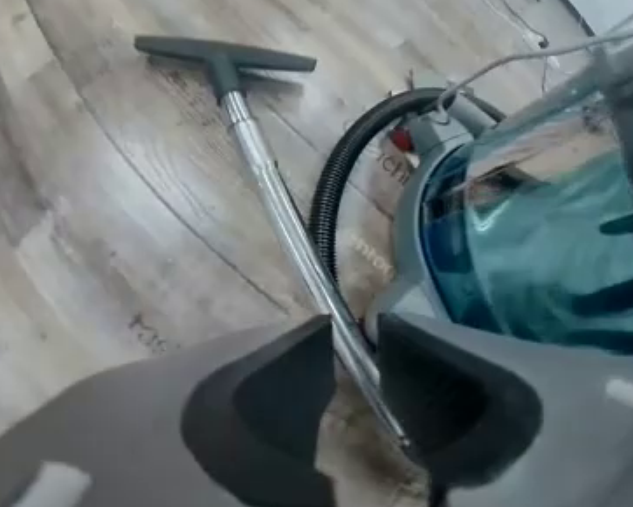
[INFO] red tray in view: no
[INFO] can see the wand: yes
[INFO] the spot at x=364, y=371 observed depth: 0.307 m
